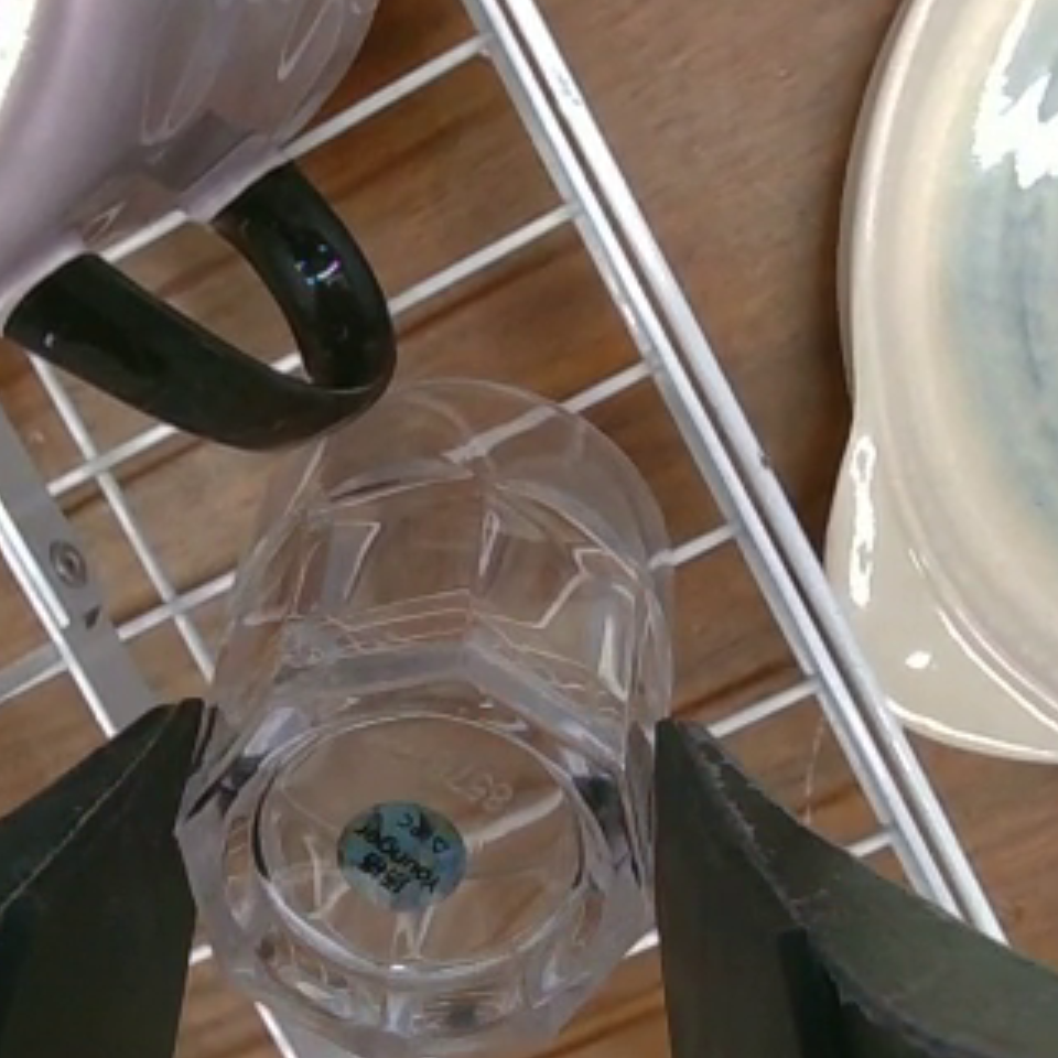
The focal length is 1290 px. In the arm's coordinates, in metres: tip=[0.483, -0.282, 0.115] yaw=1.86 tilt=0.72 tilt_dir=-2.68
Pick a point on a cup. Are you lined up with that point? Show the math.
Cup: pixel (418, 821)
Where the gripper would land if lowered straight down: (429, 732)
Error right in the image: about 0.004 m
Error up in the image: about -0.002 m
Image right, in the arm's axes = (cos(yaw), sin(yaw)) = (cos(1.86), sin(1.86)) = (-0.285, 0.958)
Image up, in the arm's axes = (-sin(yaw), cos(yaw)) = (-0.958, -0.285)
Move = error right * image right + error up * image up = 0.004 * (-0.285, 0.958) + (-0.002) * (-0.958, -0.285) = (0.001, 0.004) m
New position = tip + move = (0.483, -0.282) + (0.001, 0.004) = (0.484, -0.278) m
Distance to move = sqrt(0.001^2 + 0.004^2) = 0.004 m
Lined up (within 0.02 m)? 0.004 < 0.02, so yes
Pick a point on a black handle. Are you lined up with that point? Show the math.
Black handle: pixel (87, 319)
Where the gripper would land if lowered straight down: (429, 732)
Error right in the image: about -0.029 m
Error up in the image: about 0.046 m
Image right, in the arm's axes = (cos(yaw), sin(yaw)) = (cos(1.86), sin(1.86)) = (-0.285, 0.958)
Image up, in the arm's axes = (-sin(yaw), cos(yaw)) = (-0.958, -0.285)
Move = error right * image right + error up * image up = -0.029 * (-0.285, 0.958) + 0.046 * (-0.958, -0.285) = (-0.036, -0.041) m
New position = tip + move = (0.483, -0.282) + (-0.036, -0.041) = (0.447, -0.323) m
Distance to move = sqrt((-0.036)^2 + (-0.041)^2) = 0.055 m
Lined up (within 0.02 m)? 0.055 >= 0.02, so no
